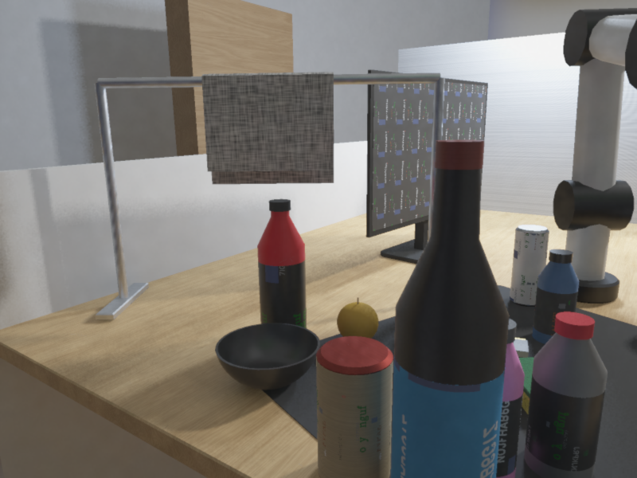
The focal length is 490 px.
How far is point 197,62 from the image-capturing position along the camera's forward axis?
2.278 metres

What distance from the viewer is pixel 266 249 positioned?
0.660 meters

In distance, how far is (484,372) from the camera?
12.21 inches

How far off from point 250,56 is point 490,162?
4.790 ft

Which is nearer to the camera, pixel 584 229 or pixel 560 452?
pixel 560 452

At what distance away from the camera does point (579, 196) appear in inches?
32.40

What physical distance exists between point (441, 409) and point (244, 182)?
0.597 m

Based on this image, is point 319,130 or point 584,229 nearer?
point 319,130

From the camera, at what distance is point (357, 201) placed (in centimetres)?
164.4

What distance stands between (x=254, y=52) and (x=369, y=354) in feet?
8.027

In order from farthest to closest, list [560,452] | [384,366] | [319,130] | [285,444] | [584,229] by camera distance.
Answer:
[584,229], [319,130], [285,444], [560,452], [384,366]

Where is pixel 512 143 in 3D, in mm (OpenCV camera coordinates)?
(649, -319, 1631)

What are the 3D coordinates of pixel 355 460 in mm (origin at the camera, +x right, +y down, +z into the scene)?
(31, 184, 407)

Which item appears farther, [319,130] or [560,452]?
[319,130]

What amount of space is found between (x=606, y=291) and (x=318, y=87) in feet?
1.971

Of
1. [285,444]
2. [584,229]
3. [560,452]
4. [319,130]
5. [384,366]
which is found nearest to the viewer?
[384,366]

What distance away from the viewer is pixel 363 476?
411 millimetres

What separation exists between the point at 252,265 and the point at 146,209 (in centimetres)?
26.2

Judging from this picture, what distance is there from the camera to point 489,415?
32.1 cm

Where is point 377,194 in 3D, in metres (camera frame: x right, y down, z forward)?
(0.117, -0.089, 0.978)

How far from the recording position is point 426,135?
3.561 feet

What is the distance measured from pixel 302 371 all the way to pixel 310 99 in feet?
1.413

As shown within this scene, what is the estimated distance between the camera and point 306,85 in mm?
774
